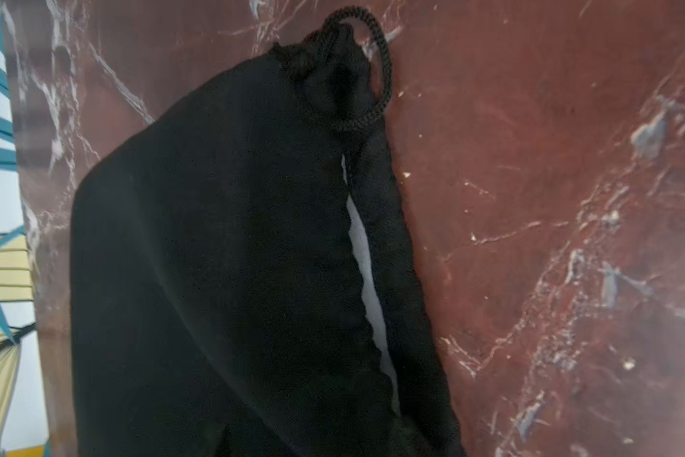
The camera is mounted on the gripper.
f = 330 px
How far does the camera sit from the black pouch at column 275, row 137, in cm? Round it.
roughly 13 centimetres
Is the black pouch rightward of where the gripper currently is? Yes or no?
no
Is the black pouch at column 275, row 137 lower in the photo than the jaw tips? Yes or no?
no
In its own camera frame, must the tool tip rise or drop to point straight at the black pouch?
up
